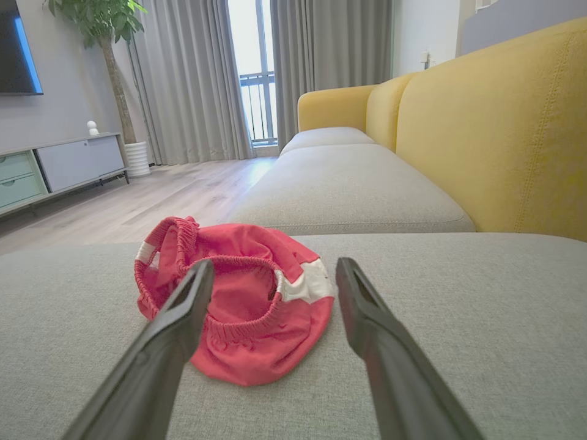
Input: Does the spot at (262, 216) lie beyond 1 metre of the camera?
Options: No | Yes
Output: No
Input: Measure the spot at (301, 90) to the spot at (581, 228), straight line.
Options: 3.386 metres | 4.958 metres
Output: 3.386 metres
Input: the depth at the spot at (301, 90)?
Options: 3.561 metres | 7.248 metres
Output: 3.561 metres
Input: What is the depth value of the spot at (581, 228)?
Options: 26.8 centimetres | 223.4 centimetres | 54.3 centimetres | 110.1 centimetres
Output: 54.3 centimetres
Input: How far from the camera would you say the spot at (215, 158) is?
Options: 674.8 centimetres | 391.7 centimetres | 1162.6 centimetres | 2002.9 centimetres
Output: 391.7 centimetres
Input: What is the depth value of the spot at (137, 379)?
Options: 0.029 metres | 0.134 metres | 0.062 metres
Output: 0.062 metres
